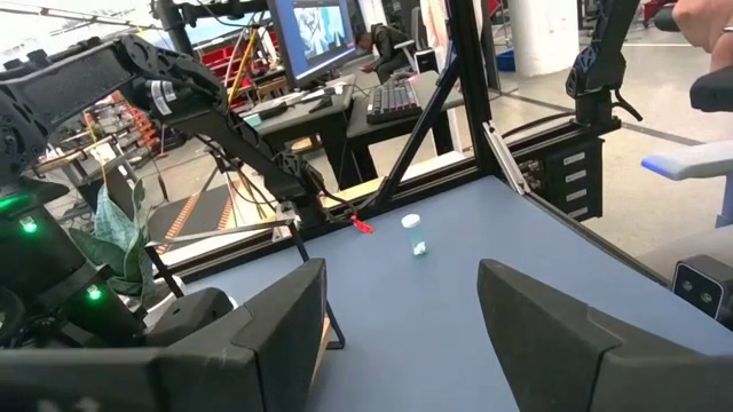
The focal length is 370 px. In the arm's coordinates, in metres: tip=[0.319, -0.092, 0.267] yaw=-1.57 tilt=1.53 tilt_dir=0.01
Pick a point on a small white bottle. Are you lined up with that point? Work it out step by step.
Small white bottle: at (410, 221)
Where the gripper would land if lowered vertically: below the picture
Offset right in the picture ≈ 0.003 m
Offset up in the picture ≈ 0.414 m
Picture right, in the arm's axes = (cos(yaw), sin(yaw)) = (cos(-1.57), sin(-1.57)) = (0.001, -1.000)
Picture up, in the arm's axes = (-sin(yaw), cos(yaw)) = (1.000, 0.001)
Move = offset right × picture right + offset up × picture up = 0.003 × (0.001, -1.000) + 0.414 × (1.000, 0.001) = (0.414, -0.003) m
New position = tip + move = (0.319, -0.092) + (0.414, -0.003) = (0.733, -0.095) m
Length of the move = √(0.414² + (-0.003)²) = 0.414 m
Lined up (within 0.02 m)? 0.414 ≥ 0.02, so no
